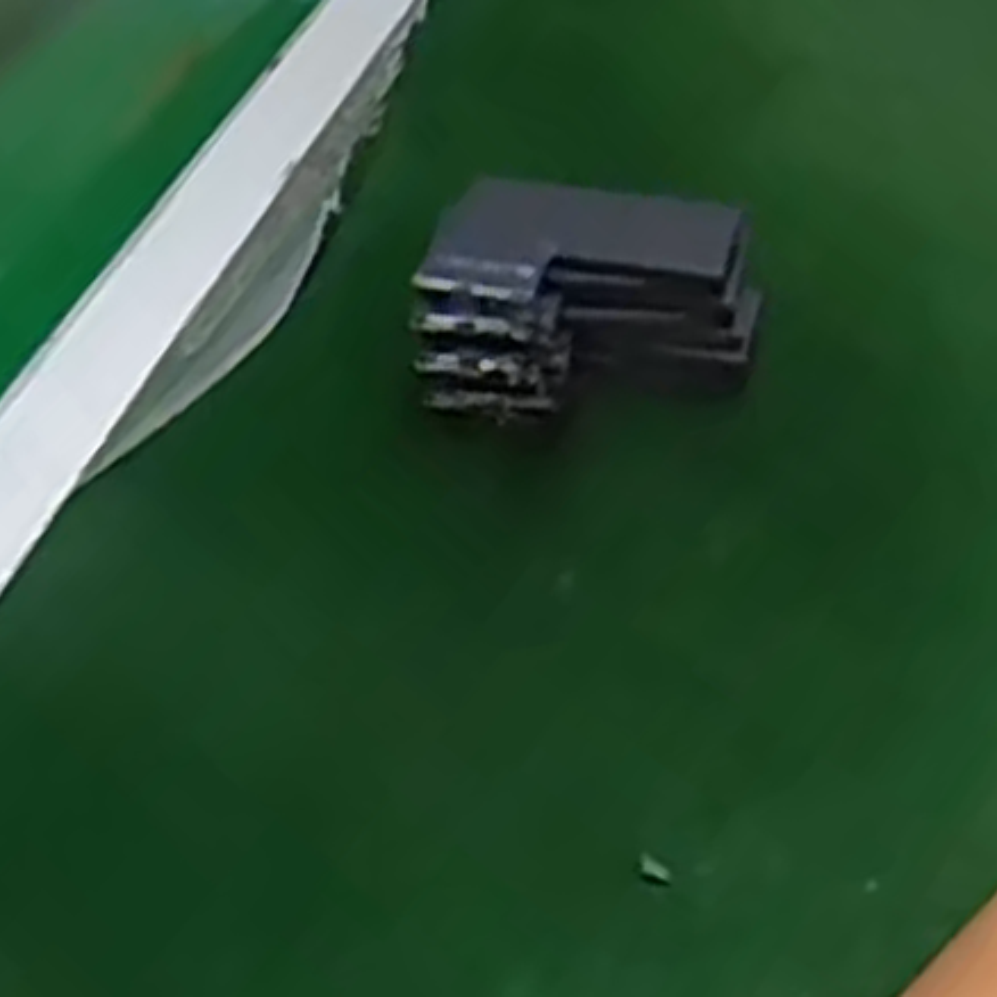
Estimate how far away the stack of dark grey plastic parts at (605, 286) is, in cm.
48.9
